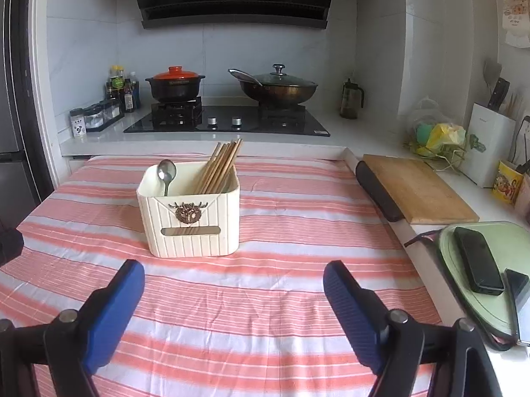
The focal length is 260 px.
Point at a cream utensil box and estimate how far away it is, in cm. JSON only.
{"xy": [184, 225], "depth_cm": 40.9}
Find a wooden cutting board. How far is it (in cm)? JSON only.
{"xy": [425, 200], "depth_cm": 45.5}
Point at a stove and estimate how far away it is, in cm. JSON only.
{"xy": [179, 116], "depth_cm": 102.0}
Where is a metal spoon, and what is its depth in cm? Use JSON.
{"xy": [167, 168], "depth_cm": 48.0}
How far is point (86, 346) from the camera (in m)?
0.063
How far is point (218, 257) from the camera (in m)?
0.443
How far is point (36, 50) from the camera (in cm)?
61.0
